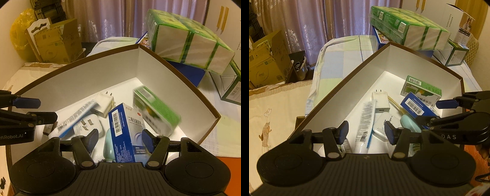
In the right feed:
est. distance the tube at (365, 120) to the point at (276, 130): 58.6 centimeters.
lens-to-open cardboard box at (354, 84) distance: 23.2 centimeters.
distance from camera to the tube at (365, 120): 24.8 centimeters.
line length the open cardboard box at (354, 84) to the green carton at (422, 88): 17.7 centimeters.
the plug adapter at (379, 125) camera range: 23.7 centimeters.
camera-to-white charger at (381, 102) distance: 27.5 centimeters.
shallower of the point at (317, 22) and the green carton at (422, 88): The green carton at (422, 88).
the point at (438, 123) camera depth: 13.0 centimeters.
